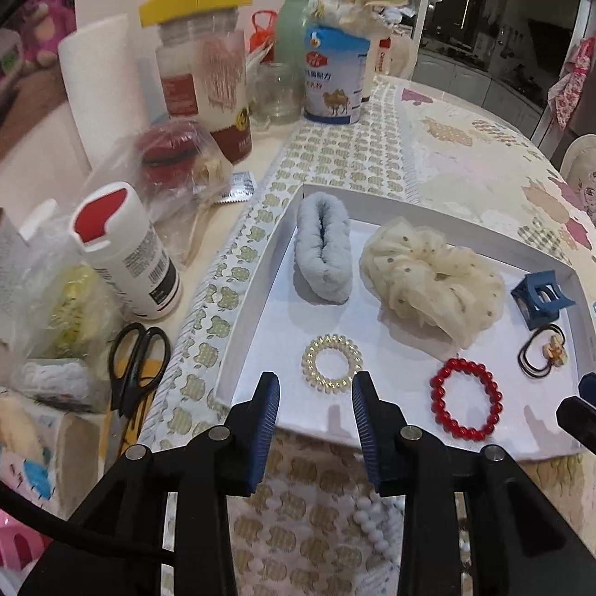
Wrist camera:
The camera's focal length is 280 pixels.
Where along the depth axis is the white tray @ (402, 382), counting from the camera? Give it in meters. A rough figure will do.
~0.19m
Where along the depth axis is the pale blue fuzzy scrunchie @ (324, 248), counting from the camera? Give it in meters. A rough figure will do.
~0.20m
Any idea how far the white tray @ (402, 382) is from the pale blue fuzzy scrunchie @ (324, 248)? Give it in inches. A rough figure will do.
~4in
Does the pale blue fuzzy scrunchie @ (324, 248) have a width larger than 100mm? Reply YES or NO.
NO
